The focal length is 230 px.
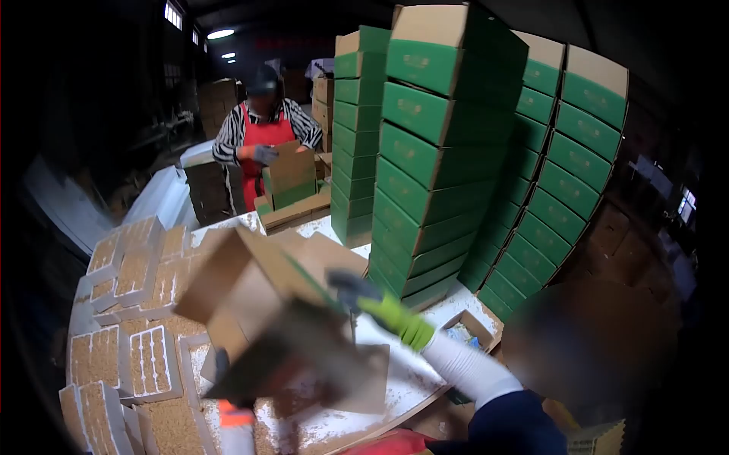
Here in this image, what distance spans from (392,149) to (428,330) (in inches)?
14.65

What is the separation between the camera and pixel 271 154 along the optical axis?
1039 mm

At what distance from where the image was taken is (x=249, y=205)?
1.27 meters

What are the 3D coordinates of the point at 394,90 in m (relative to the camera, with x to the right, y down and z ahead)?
(0.073, -0.287, 0.424)

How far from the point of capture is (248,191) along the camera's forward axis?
48.13 inches

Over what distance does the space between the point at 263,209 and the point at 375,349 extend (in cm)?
93.2

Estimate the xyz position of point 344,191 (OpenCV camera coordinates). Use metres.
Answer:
(-0.060, -0.140, 0.893)

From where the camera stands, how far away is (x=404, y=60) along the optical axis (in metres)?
0.35

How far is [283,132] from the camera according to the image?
1100mm

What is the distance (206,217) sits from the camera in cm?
211.6

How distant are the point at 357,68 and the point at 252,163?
818 mm

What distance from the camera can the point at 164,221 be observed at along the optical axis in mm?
1885

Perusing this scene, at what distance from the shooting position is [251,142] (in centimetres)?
104.6

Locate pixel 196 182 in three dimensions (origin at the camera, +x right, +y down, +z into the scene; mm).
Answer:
(-1599, -445, 1842)

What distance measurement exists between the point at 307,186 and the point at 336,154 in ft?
1.09

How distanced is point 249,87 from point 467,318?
4.194 ft

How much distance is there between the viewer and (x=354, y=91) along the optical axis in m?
0.63

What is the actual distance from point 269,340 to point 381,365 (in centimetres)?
48.9
